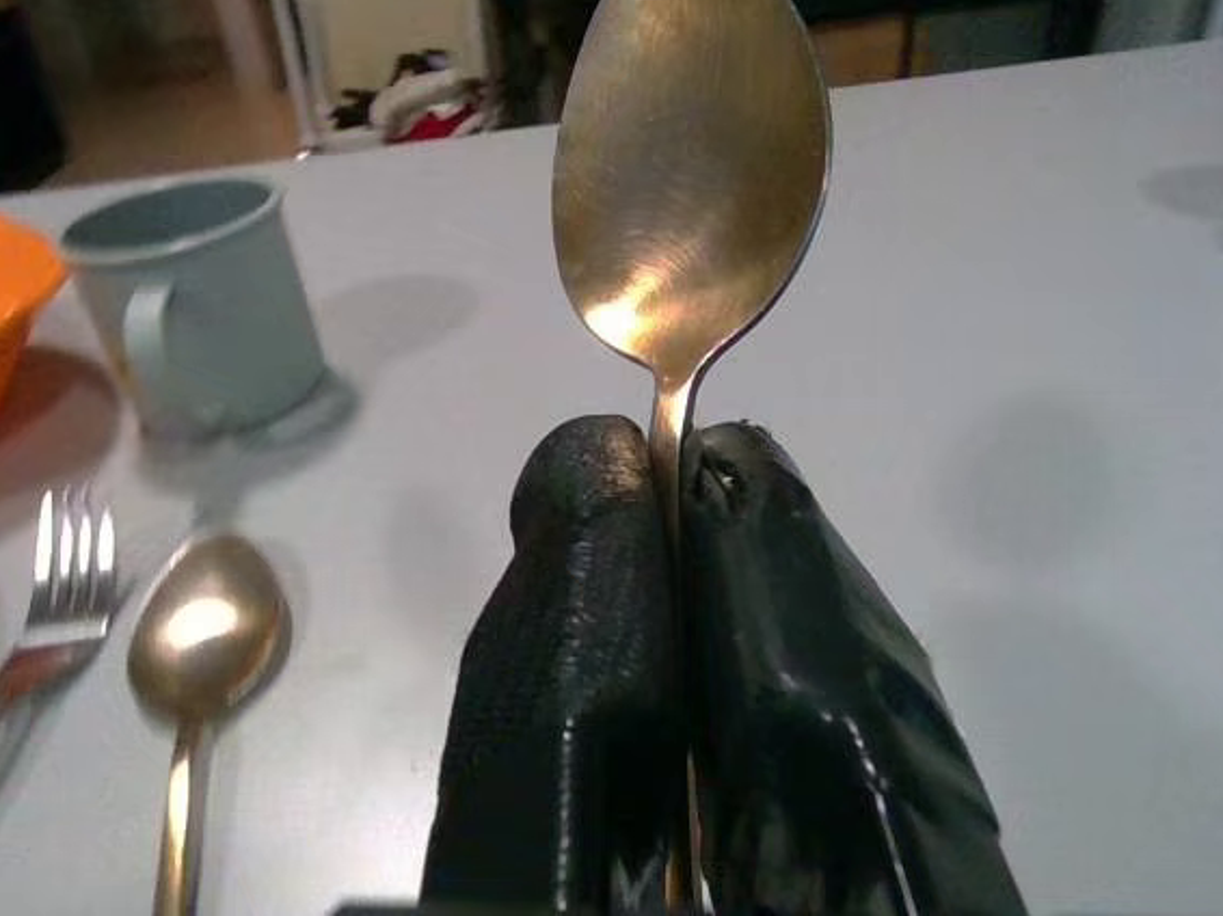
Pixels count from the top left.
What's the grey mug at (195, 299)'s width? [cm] roughly 7.1 cm
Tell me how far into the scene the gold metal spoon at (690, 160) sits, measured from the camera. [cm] Roughly 11.4 cm.
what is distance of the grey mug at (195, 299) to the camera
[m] 0.300 m, roughly.
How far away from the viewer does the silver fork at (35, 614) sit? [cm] Approximately 25.1 cm.
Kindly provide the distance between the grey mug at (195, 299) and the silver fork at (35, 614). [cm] My estimate is 11.1 cm.
